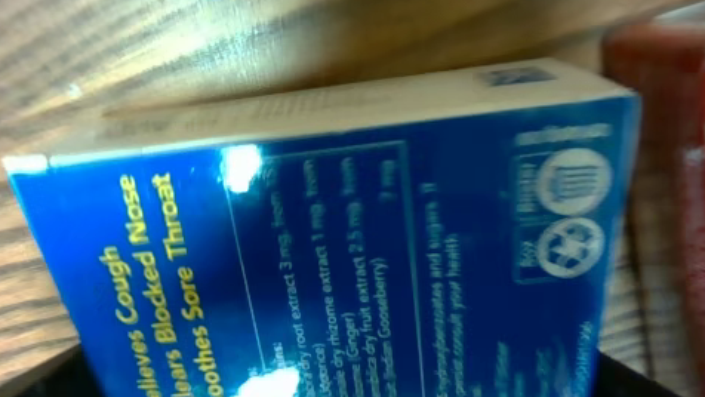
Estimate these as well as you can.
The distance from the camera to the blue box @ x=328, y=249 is 62 mm.
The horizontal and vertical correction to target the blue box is 1 mm to the right and 39 mm up.
